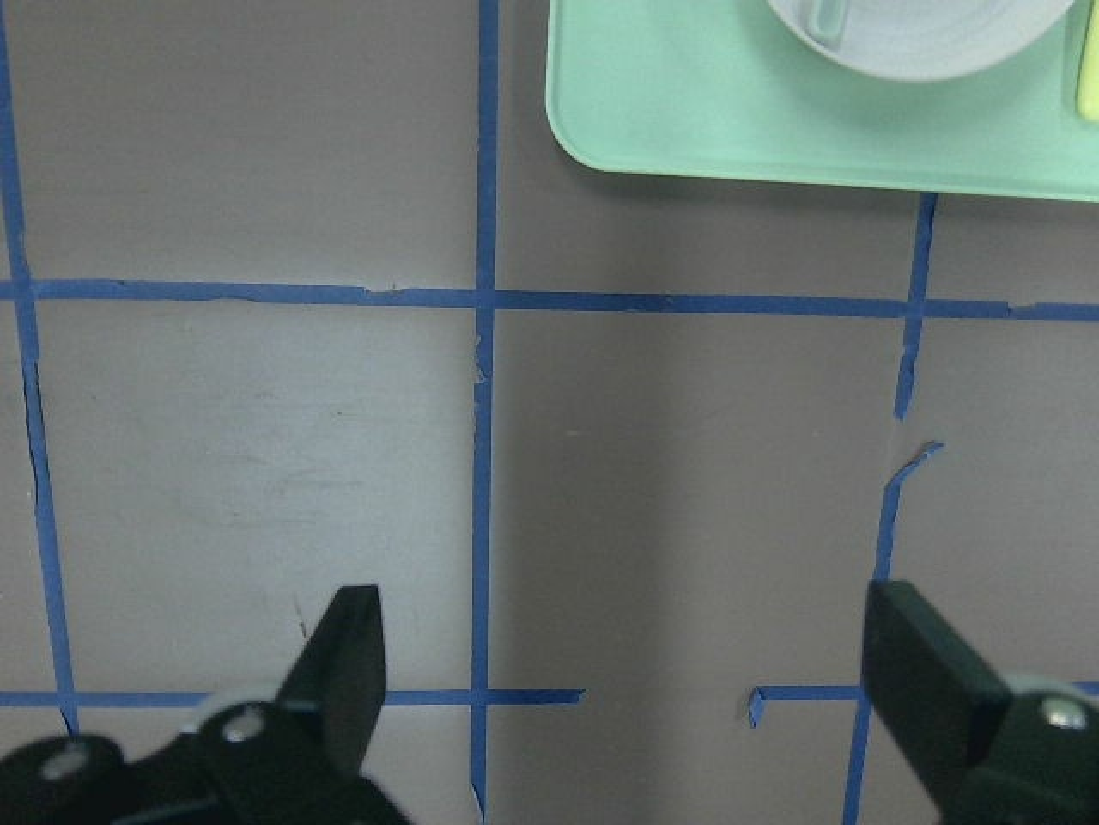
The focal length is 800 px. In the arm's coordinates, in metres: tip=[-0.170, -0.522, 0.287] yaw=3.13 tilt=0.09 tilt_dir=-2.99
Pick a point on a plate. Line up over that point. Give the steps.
Plate: pixel (895, 38)
Going straight down, the gripper lands at: (551, 382)
Error right in the image ≈ 0.176 m
Error up in the image ≈ 0.173 m
Image right, in the arm's axes = (cos(yaw), sin(yaw)) = (cos(3.13), sin(3.13)) = (-1.000, 0.012)
Image up, in the arm's axes = (-sin(yaw), cos(yaw)) = (-0.012, -1.000)
Move = error right × image right + error up × image up = 0.176 × (-1.000, 0.012) + 0.173 × (-0.012, -1.000) = (-0.178, -0.171) m
Target = tip + move = (-0.170, -0.522) + (-0.178, -0.171) = (-0.348, -0.693) m
Distance to move = √((-0.178)² + (-0.171)²) = 0.247 m
Lined up before the move (within 0.02 m)? 0.247 ≥ 0.02, so no
